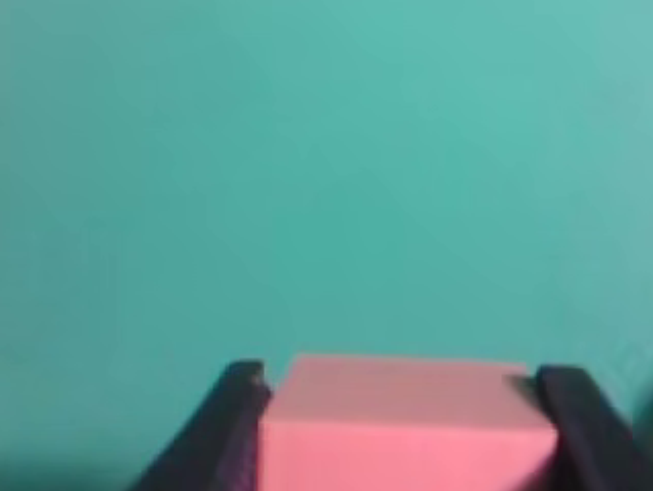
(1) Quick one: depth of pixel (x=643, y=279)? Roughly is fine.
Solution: 24 centimetres
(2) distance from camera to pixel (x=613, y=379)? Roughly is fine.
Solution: 25 centimetres
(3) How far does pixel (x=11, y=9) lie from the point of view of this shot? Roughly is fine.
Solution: 25 centimetres
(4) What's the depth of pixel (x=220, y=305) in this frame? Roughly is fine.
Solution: 25 centimetres
